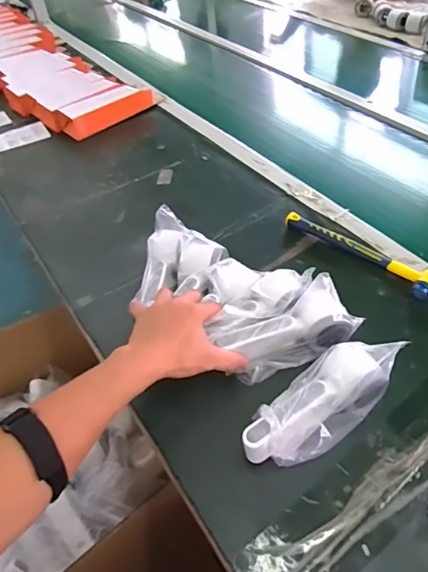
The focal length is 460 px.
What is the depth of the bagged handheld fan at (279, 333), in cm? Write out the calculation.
Edges: (211, 340), (336, 291)
True size ≈ 16.0 cm
Size in pixels = √((336 − 211)² + (340 − 291)²) = 134 px
Depth = focal length × true size / size in pixels = 460 × 16.0 / 134 = 54.9 cm
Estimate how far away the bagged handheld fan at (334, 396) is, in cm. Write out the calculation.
Edges: (253, 463), (398, 342)
True size ≈ 19.8 cm
Size in pixels = √((398 − 253)² + (463 − 342)²) = 189 px
Depth = focal length × true size / size in pixels = 460 × 19.8 / 189 = 48.2 cm
